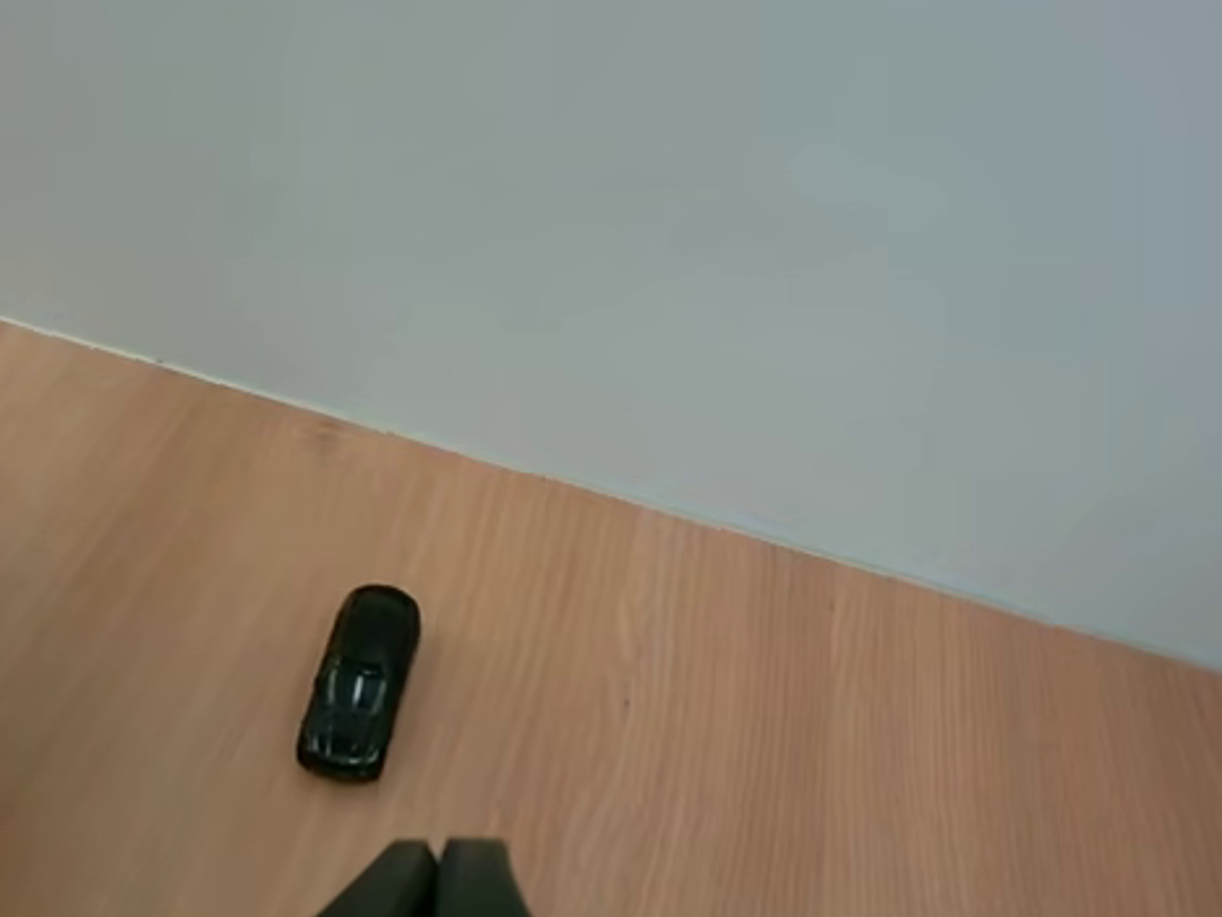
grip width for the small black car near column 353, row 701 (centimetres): 2.6
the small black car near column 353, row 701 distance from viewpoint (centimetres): 31.2
